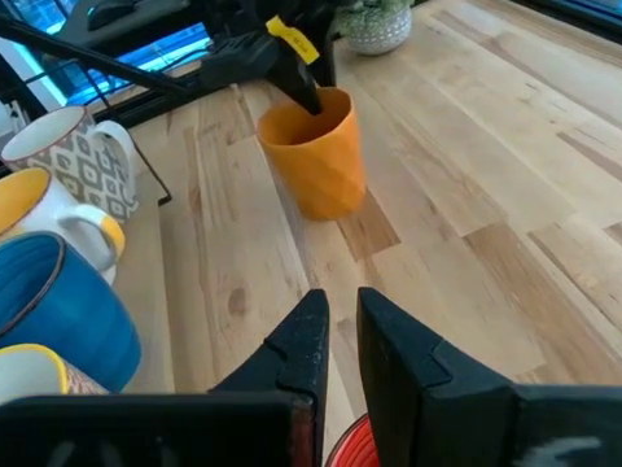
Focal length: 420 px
How far does pixel (x=237, y=262) lie from the point of view of this shot (cm)?
Answer: Somewhere near 40.7 centimeters.
How far does pixel (x=385, y=292) lie from the point of view of this shot (cm)?
Answer: Somewhere near 33.6 centimeters.
How far does pixel (x=469, y=195) lie from the point of view of this shot (cm)?
Answer: Somewhere near 37.9 centimeters.
